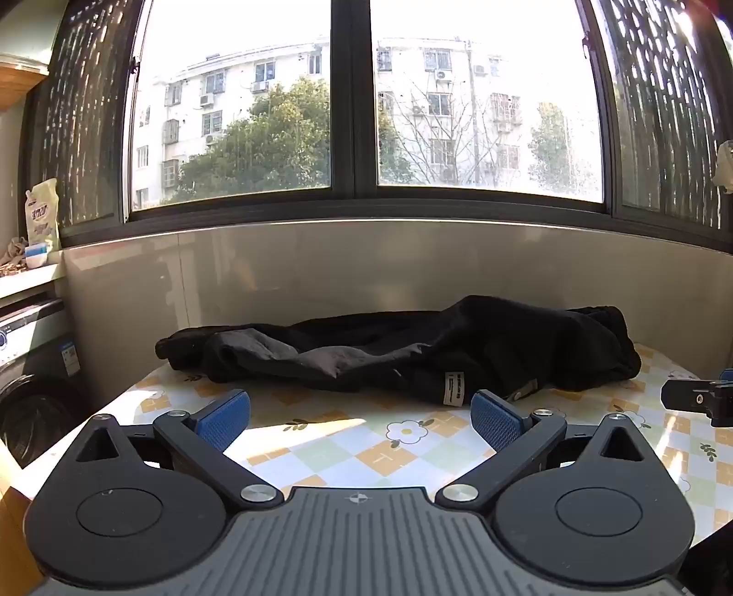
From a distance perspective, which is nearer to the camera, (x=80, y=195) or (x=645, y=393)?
(x=645, y=393)

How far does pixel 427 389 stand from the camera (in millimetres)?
490

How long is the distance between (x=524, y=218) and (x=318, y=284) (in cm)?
51.1

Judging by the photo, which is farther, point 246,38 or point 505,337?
point 246,38

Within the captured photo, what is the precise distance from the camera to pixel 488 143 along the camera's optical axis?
0.75 metres

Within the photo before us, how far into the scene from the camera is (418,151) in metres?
0.78

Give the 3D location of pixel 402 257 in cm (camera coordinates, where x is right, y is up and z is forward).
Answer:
(8.2, 10.4, 70.7)

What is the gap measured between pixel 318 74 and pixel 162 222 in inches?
23.51

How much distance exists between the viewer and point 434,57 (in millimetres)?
700

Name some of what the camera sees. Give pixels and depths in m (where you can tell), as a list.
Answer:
- window [353, 106]
- bench [321, 440]: 0.422 m
- white pouch [42, 213]
- black pants [399, 348]: 0.556 m

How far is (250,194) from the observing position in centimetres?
83.9

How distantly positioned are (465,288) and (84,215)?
4.159 ft

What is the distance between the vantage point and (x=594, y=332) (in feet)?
1.50

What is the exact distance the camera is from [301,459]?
0.38m

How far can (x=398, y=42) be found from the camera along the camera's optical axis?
695 mm

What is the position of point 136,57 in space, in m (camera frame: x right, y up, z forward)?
(-0.763, 0.841, 0.713)

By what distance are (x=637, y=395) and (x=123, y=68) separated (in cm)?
162.8

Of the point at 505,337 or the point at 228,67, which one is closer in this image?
the point at 505,337
